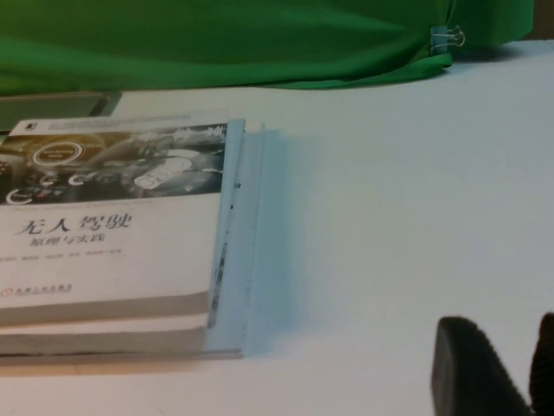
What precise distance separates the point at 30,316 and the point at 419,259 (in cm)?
21.7

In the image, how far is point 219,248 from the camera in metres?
0.300

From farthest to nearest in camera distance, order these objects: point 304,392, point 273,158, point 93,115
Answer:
point 93,115 → point 273,158 → point 304,392

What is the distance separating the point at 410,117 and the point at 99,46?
13.63 inches

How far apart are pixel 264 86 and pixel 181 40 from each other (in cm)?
9.9

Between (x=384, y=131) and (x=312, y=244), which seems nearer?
(x=312, y=244)

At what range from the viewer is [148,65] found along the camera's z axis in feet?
1.952

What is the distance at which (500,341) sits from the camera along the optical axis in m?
0.262

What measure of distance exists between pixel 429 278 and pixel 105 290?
18.0 cm

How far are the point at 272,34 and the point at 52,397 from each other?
16.19 inches

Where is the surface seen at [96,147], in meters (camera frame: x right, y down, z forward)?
(-0.133, -0.045, 0.402)

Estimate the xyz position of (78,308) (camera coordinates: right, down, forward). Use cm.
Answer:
(-9.7, 4.9, 26.3)

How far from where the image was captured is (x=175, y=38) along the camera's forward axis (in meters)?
0.573

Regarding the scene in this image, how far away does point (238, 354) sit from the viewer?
0.903 ft

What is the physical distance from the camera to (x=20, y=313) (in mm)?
266

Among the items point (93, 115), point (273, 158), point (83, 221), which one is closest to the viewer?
point (83, 221)

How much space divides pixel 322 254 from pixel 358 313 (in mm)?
56

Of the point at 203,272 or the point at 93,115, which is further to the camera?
the point at 93,115

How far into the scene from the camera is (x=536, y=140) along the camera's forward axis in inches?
16.61

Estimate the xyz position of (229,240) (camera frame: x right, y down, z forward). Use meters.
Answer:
(-0.030, 0.020, 0.334)

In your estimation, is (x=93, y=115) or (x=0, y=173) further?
(x=93, y=115)

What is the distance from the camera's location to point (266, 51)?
1.861 feet

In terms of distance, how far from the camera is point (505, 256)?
31.3 centimetres
